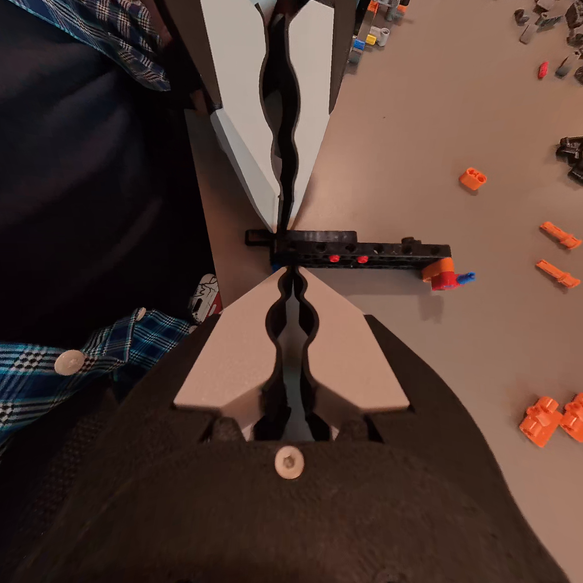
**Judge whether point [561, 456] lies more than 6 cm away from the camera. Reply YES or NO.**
YES

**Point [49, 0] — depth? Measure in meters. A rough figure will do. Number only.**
0.12

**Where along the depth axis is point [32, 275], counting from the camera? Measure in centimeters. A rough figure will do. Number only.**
12

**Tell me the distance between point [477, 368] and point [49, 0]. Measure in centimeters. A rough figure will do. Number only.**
30

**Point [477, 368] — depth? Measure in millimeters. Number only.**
149

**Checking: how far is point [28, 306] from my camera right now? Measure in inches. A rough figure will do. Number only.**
5

